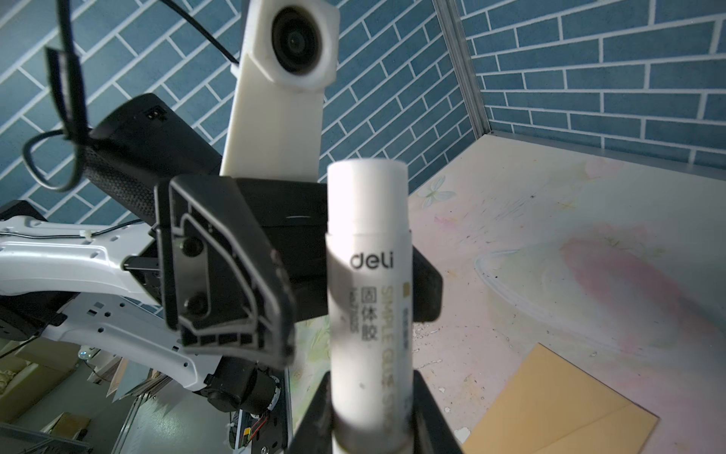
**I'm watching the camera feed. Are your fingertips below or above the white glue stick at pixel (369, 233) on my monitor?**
Below.

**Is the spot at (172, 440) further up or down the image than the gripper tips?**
Down.

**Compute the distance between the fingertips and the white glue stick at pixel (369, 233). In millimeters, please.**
58 mm.

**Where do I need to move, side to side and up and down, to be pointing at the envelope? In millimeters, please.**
Right: 207 mm, down: 198 mm.

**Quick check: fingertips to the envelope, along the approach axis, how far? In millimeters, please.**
106 mm.

